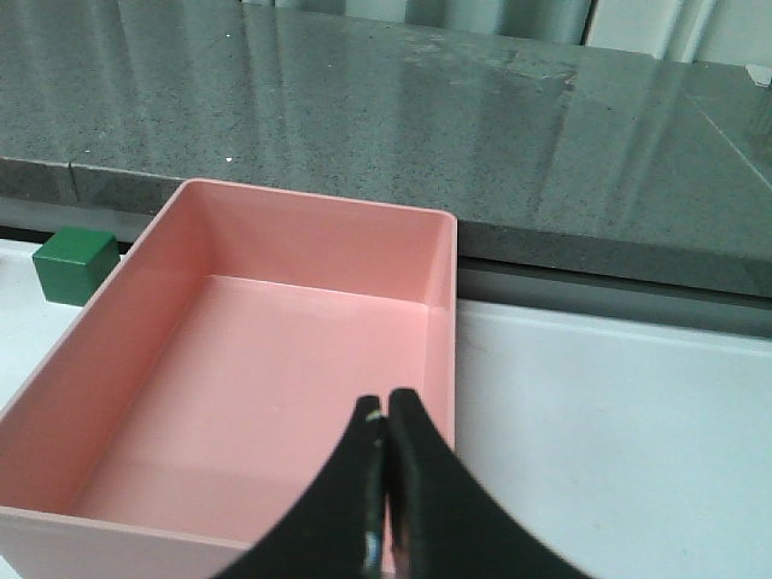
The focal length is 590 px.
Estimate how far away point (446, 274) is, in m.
0.472
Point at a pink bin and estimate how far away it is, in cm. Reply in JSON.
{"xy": [188, 407], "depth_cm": 44.2}
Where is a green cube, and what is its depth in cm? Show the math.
Pixel: (74, 262)
Edge pixels: (45, 292), (105, 231)
Span in pixels = √((105 - 45)² + (292 - 231)²) = 86 px
True span ≈ 7.2 cm
Distance = focal length × true span / span in pixels = 590 × 7.2 / 86 = 49.4 cm
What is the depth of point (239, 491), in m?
0.392
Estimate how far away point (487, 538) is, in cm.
6.7
